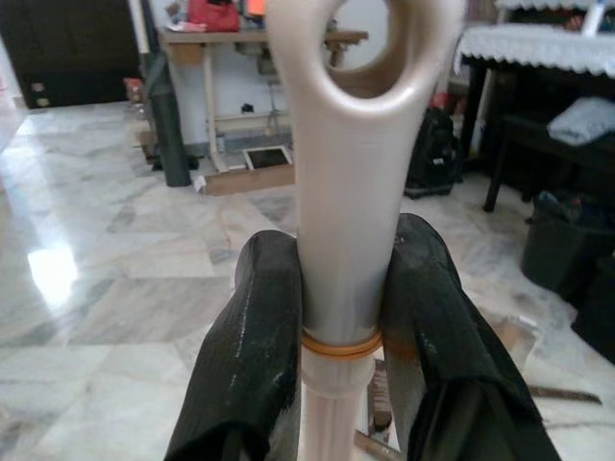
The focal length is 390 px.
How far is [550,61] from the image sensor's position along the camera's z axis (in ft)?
4.88

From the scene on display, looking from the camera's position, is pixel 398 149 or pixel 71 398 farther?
pixel 71 398

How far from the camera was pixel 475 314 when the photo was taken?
0.07m

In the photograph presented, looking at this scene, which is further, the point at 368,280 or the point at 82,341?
the point at 82,341

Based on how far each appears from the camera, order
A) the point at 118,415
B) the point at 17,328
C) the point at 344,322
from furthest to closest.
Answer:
the point at 17,328 > the point at 118,415 > the point at 344,322

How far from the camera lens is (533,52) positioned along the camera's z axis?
1.53 m

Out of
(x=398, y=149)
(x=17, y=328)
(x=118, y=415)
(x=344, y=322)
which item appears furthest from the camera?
(x=17, y=328)

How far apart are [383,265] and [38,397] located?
1.16 meters

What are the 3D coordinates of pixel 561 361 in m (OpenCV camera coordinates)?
(0.677, 0.362, 1.072)

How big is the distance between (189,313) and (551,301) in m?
1.16

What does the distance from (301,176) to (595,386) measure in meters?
1.25

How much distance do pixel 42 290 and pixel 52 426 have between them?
0.55 meters

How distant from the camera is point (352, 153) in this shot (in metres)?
0.06

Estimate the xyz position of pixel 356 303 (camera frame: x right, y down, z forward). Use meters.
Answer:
(0.009, 0.016, 0.085)

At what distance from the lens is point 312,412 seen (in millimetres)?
120

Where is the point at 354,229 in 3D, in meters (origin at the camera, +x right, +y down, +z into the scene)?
(0.008, 0.000, 0.074)

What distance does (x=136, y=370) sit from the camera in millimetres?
1007

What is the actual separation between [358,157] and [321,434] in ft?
0.33

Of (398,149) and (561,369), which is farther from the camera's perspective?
(561,369)

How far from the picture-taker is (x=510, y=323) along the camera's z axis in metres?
1.04

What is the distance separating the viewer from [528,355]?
3.561 ft

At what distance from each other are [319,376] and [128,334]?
1.17 meters

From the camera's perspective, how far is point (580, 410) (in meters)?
0.94
